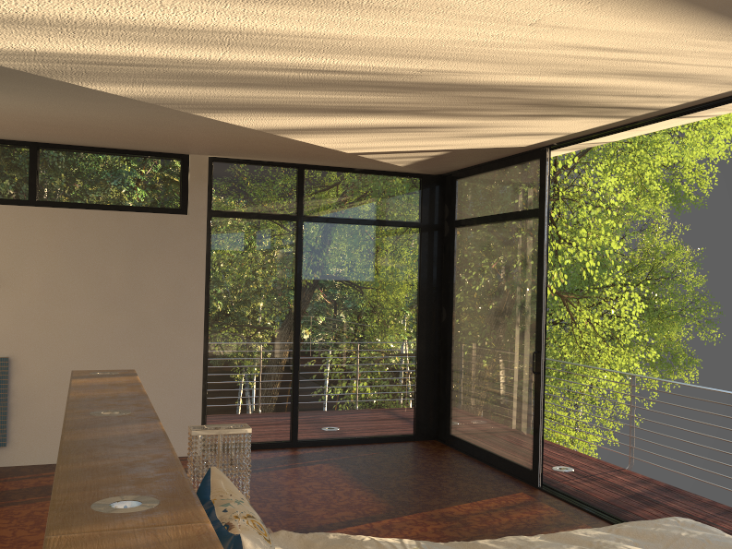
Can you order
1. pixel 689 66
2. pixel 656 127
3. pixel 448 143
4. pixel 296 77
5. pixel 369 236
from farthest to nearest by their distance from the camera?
pixel 369 236 → pixel 656 127 → pixel 448 143 → pixel 689 66 → pixel 296 77

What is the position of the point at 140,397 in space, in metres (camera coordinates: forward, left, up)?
(3.45, 0.92, -0.51)

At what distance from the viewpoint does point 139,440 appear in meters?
2.54

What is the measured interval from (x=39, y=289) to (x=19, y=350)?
0.48 meters

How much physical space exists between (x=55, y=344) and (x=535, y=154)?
3.96 m

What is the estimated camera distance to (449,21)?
2.03 m

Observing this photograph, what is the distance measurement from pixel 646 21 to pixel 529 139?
9.97 ft

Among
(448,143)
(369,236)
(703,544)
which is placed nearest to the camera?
(703,544)

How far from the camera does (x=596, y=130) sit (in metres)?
5.14

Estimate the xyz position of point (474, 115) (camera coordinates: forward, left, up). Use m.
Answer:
(3.83, -0.52, 0.75)

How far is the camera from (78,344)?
21.5 ft

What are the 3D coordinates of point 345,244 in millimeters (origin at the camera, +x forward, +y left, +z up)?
(7356, 176, 273)

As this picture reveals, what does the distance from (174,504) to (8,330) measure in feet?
16.8

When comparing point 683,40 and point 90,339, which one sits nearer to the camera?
point 683,40

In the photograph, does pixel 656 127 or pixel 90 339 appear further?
pixel 90 339

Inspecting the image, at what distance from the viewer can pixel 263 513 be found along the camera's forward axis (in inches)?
204

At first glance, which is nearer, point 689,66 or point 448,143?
point 689,66

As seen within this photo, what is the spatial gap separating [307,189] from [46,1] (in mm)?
5653

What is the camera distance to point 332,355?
7.32 meters

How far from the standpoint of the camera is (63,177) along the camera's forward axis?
6613 mm

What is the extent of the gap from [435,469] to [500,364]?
3.22ft

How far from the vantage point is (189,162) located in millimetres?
6888

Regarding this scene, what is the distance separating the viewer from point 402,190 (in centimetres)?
752
